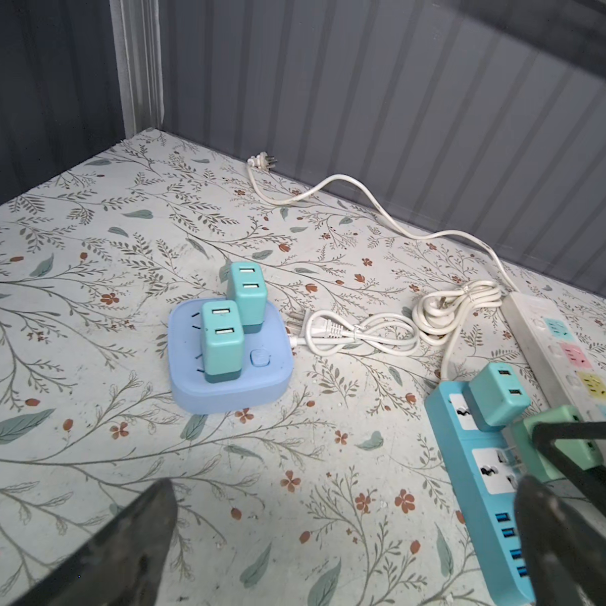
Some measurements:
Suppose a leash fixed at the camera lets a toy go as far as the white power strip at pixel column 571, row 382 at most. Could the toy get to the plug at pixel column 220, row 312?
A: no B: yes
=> B
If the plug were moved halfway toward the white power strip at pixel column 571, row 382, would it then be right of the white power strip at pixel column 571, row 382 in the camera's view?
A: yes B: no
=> B
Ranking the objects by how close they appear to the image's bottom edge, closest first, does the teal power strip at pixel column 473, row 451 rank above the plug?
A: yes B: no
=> A
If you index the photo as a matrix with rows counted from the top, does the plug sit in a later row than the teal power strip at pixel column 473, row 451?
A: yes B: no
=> B
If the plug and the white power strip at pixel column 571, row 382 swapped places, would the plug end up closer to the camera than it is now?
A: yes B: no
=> B
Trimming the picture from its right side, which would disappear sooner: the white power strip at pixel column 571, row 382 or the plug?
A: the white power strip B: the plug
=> A
